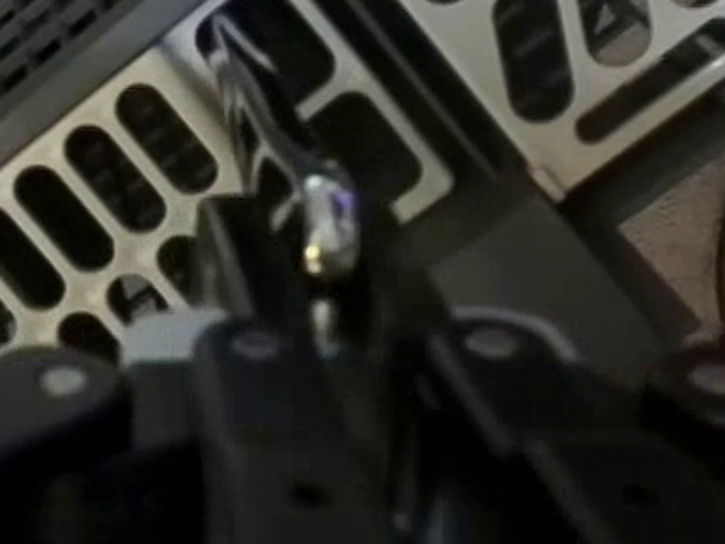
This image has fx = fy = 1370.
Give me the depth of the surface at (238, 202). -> Roughly 6.6 inches
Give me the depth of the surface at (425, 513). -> Roughly 5.5 inches
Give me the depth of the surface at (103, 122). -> Roughly 9.6 inches
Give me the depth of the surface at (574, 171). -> Roughly 10.1 inches
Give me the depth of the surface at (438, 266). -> Roughly 10.2 inches
